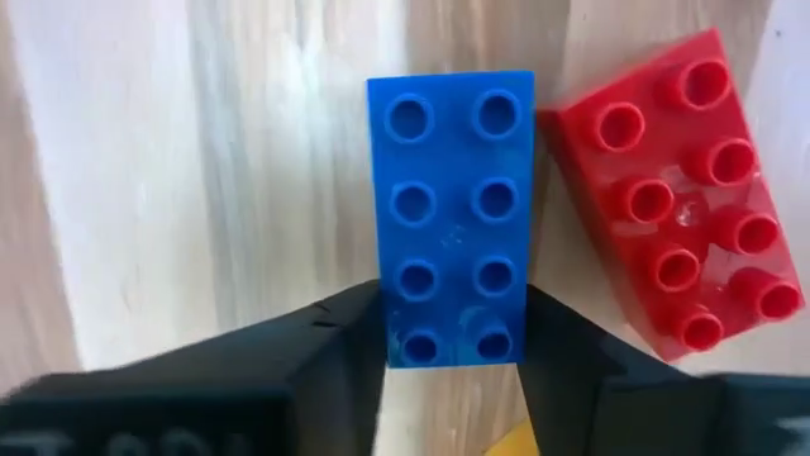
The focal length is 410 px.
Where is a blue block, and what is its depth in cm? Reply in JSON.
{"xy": [451, 120], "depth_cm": 7.8}
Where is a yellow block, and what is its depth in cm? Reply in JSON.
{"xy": [515, 437], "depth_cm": 12.5}
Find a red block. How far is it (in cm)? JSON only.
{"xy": [653, 151], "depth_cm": 8.5}
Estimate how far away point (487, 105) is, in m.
0.077
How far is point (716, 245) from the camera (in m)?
0.088
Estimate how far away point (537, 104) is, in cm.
9.9
